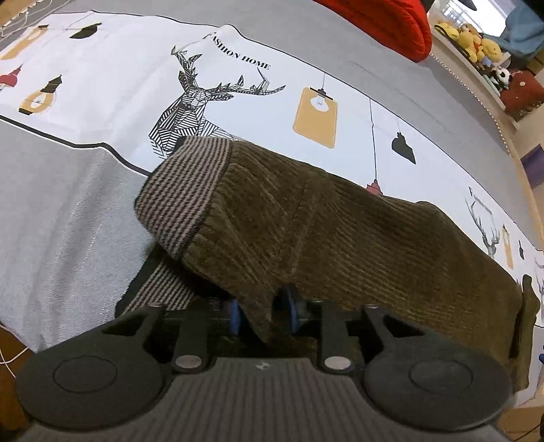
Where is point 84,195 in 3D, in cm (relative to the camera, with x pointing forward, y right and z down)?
(18.9, -16.8, -3.0)

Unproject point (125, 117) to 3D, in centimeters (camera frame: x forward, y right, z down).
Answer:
(23.0, -15.6, -12.3)

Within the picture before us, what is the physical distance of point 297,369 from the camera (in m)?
0.06

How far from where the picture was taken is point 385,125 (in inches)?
15.00

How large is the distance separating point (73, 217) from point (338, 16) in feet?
2.82

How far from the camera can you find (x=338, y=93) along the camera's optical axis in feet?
1.22

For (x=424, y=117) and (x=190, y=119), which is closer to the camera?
(x=190, y=119)

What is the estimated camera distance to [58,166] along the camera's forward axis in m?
0.19

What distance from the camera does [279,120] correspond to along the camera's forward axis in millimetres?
298

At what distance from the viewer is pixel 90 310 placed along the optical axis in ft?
0.53

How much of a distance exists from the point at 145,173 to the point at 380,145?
1.089 feet

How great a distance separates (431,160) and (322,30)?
1.331 ft

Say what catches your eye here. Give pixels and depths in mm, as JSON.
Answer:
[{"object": "bed", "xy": [68, 203], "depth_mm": 181}]

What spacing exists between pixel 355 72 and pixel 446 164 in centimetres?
27.2

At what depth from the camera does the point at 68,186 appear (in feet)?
0.61

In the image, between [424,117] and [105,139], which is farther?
[424,117]

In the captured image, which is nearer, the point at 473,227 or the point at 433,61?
the point at 473,227

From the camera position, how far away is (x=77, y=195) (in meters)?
0.19
